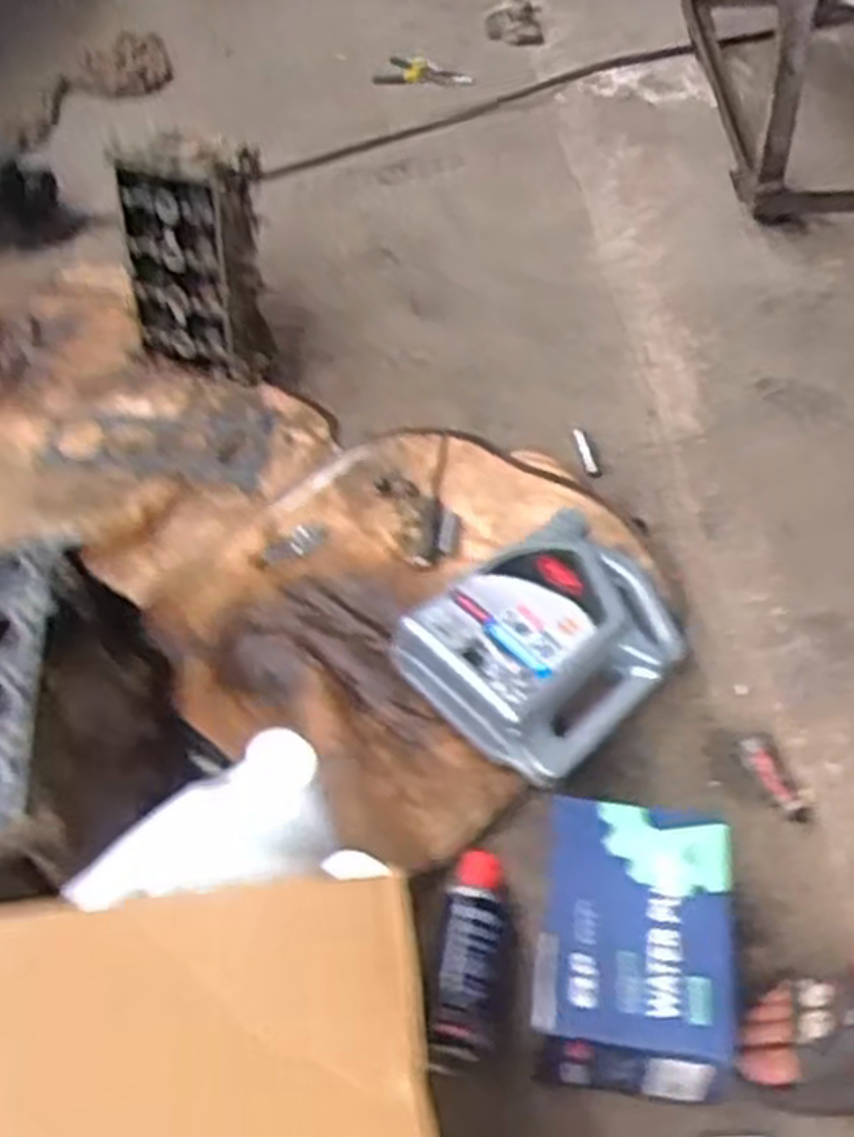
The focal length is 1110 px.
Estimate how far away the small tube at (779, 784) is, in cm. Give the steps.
Opposite edges: (747, 735), (801, 823)
Physical size ≈ 10.8 cm
Apparent size = sqrt((801 - 747)^2 + (823 - 735)^2) = 103 px
Depth = focal length * physical size / apparent size = 1110 * 10.8 / 103 = 116.4 cm
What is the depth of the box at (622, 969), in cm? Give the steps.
Opposite edges: (634, 804), (634, 1096)
Physical size ≈ 26.2 cm
Apparent size = 1096 - 804 = 292 px
Depth = focal length * physical size / apparent size = 1110 * 26.2 / 292 = 99.6 cm
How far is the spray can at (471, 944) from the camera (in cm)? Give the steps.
Opposite edges: (483, 849), (462, 1064)
Physical size ≈ 20.0 cm
Apparent size = sqrt((483 - 462)^2 + (1064 - 849)^2) = 216 px
Depth = focal length * physical size / apparent size = 1110 * 20.0 / 216 = 102.8 cm
